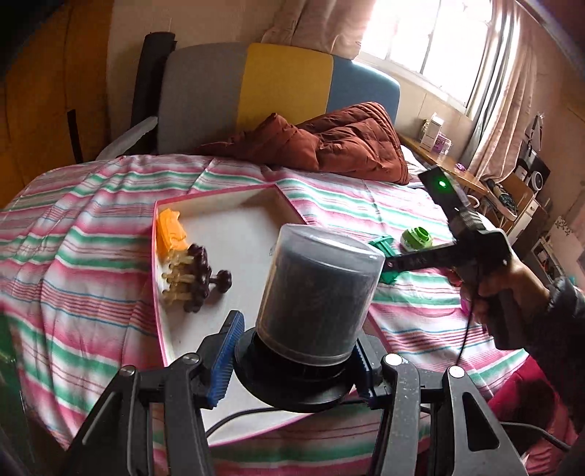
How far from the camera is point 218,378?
0.069 m

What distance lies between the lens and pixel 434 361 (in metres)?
0.209

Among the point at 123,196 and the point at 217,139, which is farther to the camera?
the point at 217,139

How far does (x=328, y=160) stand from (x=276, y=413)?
458mm

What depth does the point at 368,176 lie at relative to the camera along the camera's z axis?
49.7 cm

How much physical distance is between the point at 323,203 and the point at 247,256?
18.7 cm

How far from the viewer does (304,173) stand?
1.488 ft

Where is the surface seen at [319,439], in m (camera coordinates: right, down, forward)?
(0.025, 0.158, 0.145)

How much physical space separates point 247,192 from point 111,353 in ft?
0.922

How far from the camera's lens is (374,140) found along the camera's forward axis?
1.778 feet

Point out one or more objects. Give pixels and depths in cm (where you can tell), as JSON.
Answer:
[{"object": "clear-lidded canister", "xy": [318, 297]}, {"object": "pink-rimmed tray", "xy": [159, 293], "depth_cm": 19.6}, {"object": "dark brown toy", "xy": [196, 276], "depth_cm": 17.8}]

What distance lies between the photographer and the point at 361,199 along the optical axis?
1.421ft

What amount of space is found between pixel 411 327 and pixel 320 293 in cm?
22.5

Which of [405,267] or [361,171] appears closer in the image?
[405,267]

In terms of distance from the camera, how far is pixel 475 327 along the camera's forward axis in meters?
0.258

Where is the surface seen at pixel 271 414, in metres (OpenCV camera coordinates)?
(-0.016, 0.132, 0.153)

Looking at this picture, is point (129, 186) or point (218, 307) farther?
point (129, 186)

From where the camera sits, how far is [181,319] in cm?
19.7
